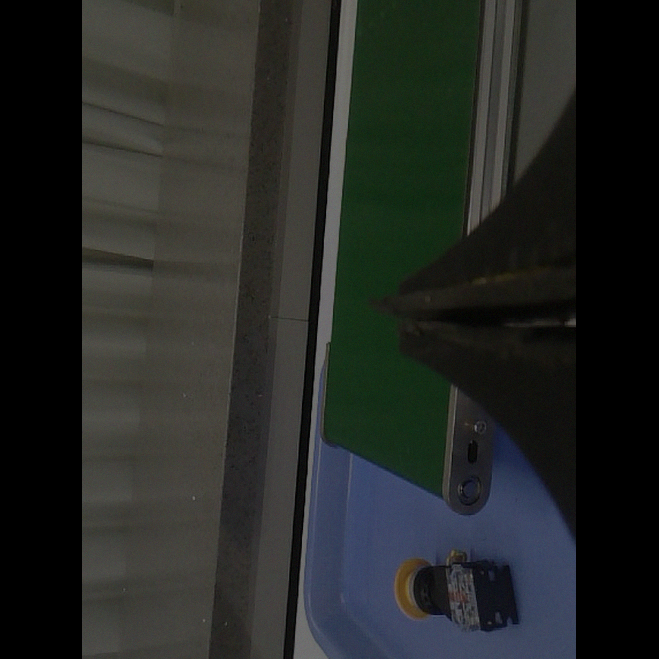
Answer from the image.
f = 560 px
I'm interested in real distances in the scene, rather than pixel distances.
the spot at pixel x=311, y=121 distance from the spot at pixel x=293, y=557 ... 49 centimeters.
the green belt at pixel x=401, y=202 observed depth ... 37 centimeters.
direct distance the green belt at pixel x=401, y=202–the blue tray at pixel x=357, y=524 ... 30 centimeters.
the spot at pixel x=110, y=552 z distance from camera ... 110 centimeters.
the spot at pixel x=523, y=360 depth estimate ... 7 centimeters.
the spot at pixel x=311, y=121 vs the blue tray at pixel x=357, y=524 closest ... The blue tray at pixel x=357, y=524.
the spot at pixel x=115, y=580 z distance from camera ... 111 centimeters.
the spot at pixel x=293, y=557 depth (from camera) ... 64 centimeters.
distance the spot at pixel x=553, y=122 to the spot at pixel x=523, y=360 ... 33 centimeters.
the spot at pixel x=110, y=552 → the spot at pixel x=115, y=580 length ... 6 centimeters.
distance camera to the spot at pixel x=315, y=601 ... 53 centimeters.
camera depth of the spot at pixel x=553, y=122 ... 35 centimeters.
